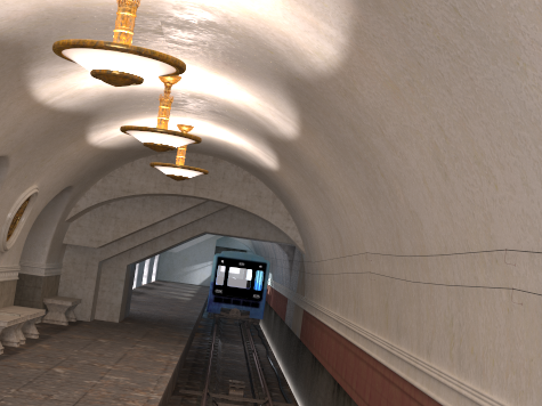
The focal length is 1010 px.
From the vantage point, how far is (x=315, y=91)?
9.49m

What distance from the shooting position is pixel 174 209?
22.8 metres

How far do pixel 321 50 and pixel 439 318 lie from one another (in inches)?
95.9

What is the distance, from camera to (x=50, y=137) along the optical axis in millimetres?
14853

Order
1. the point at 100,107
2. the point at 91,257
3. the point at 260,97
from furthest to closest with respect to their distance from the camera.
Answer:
the point at 91,257
the point at 100,107
the point at 260,97

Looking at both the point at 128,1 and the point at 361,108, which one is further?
the point at 361,108

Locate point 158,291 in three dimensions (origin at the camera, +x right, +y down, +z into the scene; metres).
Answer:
(-4.87, 3.80, 43.75)

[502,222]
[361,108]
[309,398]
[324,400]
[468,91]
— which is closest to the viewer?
[468,91]

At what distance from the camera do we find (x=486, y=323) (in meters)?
6.93

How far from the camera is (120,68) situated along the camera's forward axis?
7.34m

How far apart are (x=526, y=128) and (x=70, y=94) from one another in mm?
8682

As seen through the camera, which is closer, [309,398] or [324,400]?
[324,400]

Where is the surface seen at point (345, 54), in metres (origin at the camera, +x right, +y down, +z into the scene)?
(0.55, -1.11, 7.49)

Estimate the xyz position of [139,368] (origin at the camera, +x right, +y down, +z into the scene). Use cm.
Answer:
(-203, 256, 1577)

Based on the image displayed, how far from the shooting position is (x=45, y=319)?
21.5 m

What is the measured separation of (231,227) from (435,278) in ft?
52.5

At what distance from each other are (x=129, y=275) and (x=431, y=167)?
1855 centimetres

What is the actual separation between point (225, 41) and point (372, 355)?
14.1 feet

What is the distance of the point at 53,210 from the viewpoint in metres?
20.9

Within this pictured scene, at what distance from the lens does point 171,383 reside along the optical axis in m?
16.1

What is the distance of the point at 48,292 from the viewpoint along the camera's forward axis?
22003mm

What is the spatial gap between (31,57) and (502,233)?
5.95 m
